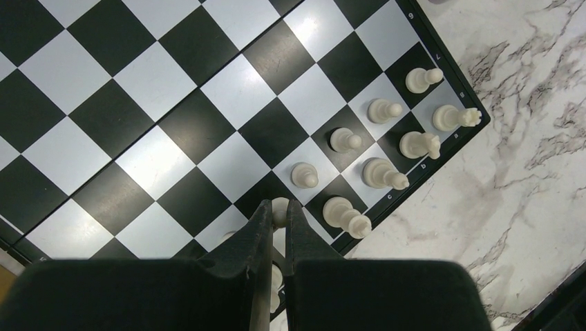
Weighing point (128, 83) against point (345, 124) for camera distance, the nearer is point (128, 83).
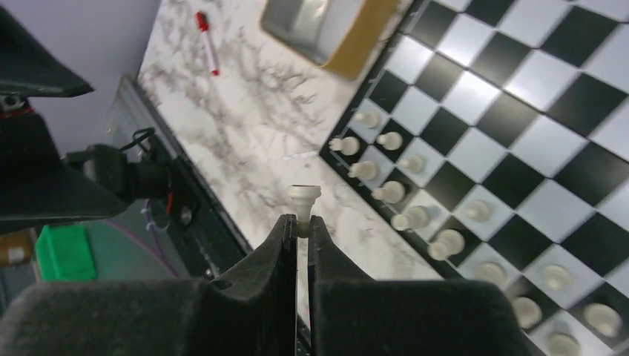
Weighing point (276, 131) against point (152, 27) for camera distance, the nearer is point (276, 131).
